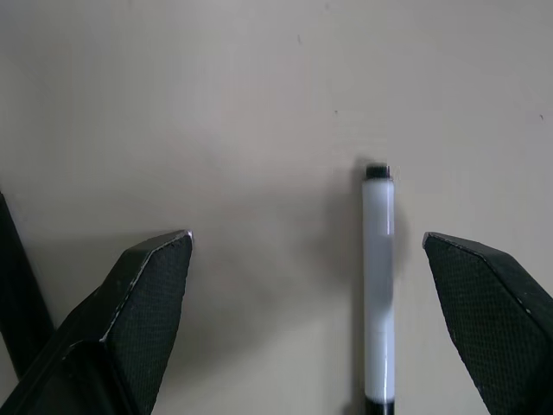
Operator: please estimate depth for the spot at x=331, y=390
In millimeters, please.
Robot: Approximately 111 mm.
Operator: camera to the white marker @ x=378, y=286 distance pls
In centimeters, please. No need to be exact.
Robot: The white marker @ x=378, y=286 sits about 11 cm away.
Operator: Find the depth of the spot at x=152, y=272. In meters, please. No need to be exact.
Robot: I'd estimate 0.07 m.
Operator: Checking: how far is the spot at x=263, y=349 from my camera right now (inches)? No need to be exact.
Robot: It's 4 in away.
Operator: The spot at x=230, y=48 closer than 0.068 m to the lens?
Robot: No
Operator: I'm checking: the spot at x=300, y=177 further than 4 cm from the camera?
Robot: Yes
